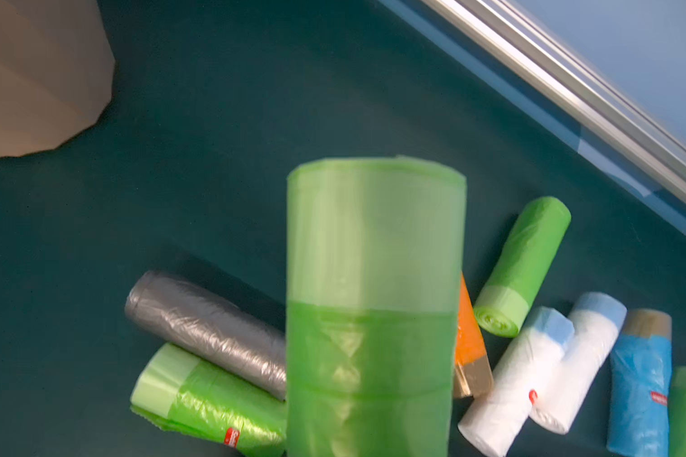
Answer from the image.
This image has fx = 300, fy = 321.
- Length of the green roll at [512, 287] (millimetres)?
- Approximately 150mm.
- Tell me the distance between the green roll at [512, 287] and the gray roll at [171, 308]. (in millimetres)
- Approximately 284mm.
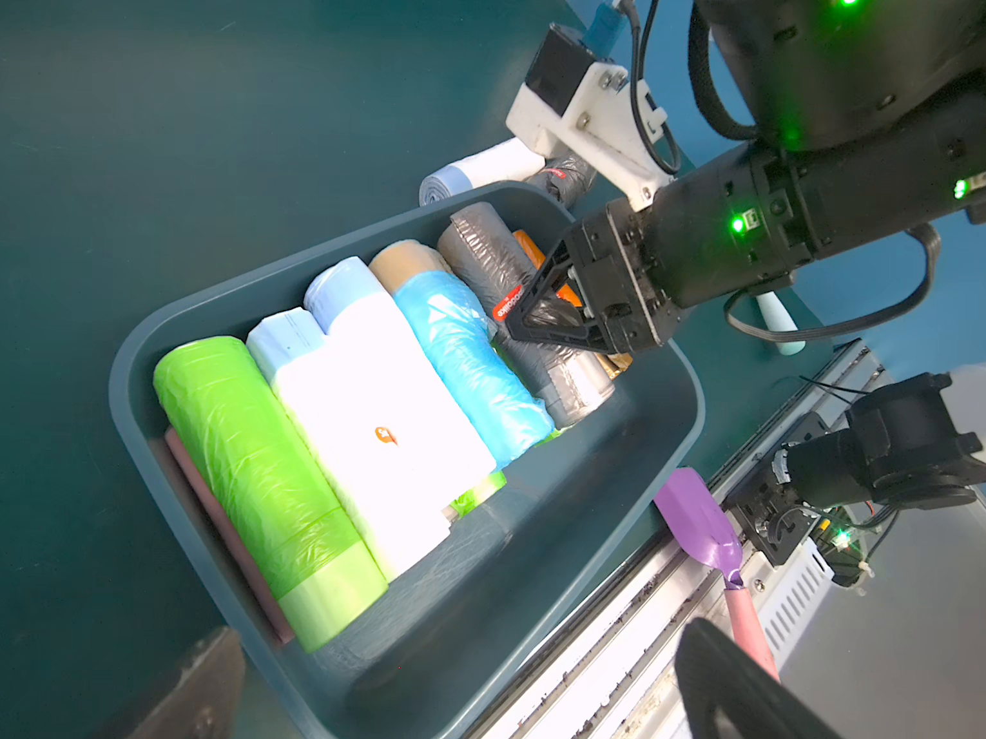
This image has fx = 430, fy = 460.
- Length of the white roll at [319, 383] (millimetres)?
- Approximately 141mm.
- Tell me the distance between the white roll at [319, 383] and the green roll at [246, 448]. (in millimetres)
- Approximately 46mm.
